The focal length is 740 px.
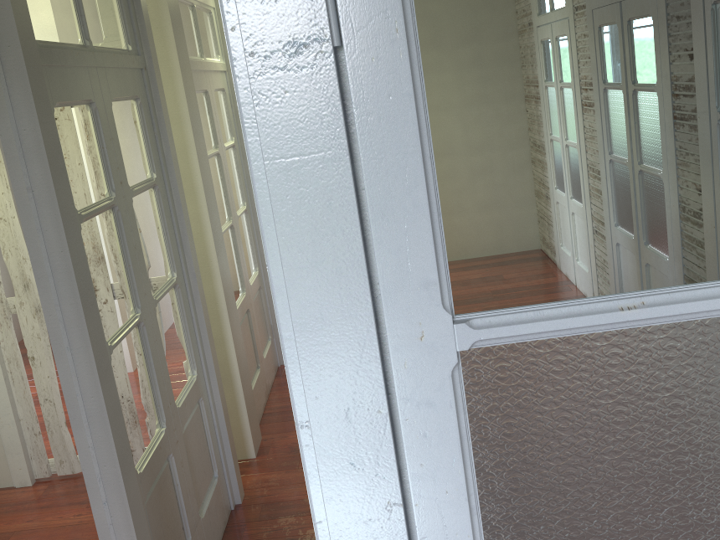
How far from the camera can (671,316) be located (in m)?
0.86

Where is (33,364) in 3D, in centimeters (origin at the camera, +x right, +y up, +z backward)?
(-177, -51, -397)

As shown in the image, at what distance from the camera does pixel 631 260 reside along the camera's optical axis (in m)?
0.85

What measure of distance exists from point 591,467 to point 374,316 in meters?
0.33

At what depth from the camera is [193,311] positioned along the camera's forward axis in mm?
3337

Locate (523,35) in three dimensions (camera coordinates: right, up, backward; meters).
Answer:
(0.18, 0.25, -0.79)

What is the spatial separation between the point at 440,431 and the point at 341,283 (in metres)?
0.22

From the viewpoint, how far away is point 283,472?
385 centimetres

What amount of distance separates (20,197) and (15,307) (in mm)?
2110

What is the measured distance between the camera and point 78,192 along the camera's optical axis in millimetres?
3724

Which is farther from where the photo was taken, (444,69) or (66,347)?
(66,347)

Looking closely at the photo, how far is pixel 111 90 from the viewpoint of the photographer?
2682 mm

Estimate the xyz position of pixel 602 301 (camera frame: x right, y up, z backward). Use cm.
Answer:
(28, -4, -86)

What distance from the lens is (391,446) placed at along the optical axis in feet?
2.90

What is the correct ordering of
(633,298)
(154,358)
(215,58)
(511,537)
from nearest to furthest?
(633,298)
(511,537)
(154,358)
(215,58)

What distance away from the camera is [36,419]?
13.3ft

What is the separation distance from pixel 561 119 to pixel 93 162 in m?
3.30

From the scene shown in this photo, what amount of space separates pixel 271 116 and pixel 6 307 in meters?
3.60

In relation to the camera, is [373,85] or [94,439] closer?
[373,85]

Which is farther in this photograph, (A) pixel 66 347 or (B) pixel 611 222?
(A) pixel 66 347

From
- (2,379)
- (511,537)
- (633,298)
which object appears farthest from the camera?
(2,379)

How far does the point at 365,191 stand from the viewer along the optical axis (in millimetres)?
819

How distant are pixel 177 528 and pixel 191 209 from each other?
1.56 meters
